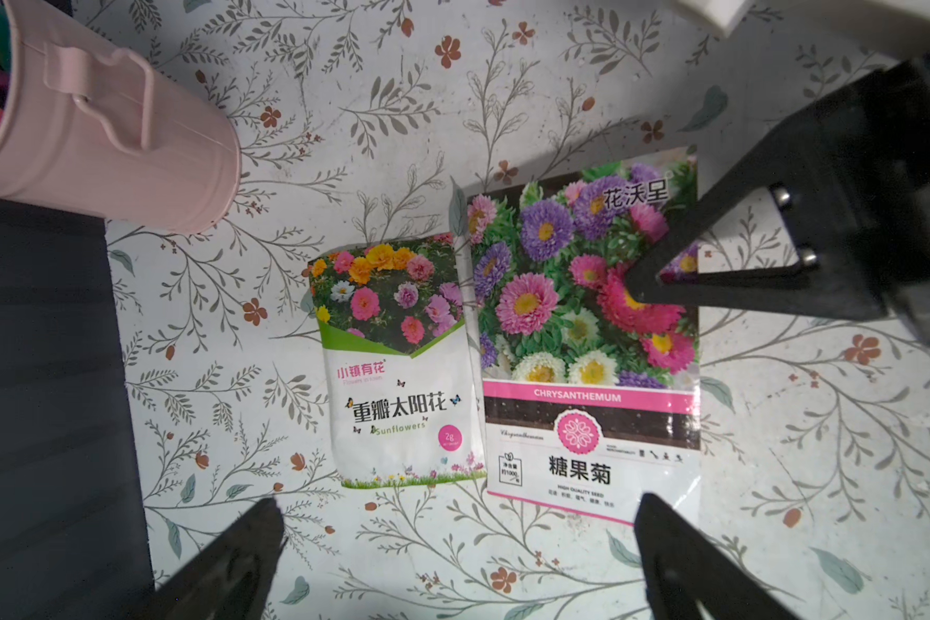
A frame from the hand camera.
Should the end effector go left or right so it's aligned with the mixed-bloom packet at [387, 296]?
left
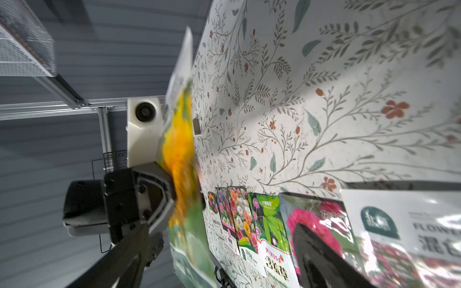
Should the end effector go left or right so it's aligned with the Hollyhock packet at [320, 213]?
right
